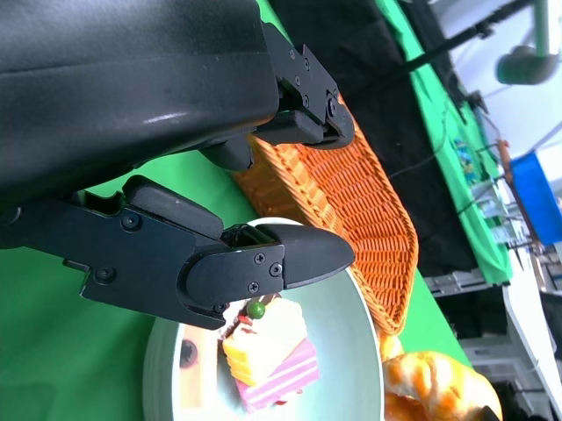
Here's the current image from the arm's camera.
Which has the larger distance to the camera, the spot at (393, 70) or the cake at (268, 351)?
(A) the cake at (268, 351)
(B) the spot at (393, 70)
(B)
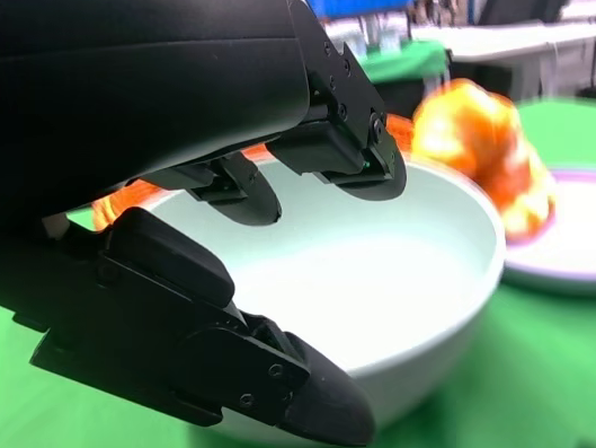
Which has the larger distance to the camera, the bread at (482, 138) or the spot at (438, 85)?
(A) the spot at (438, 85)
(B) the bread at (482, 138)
(A)
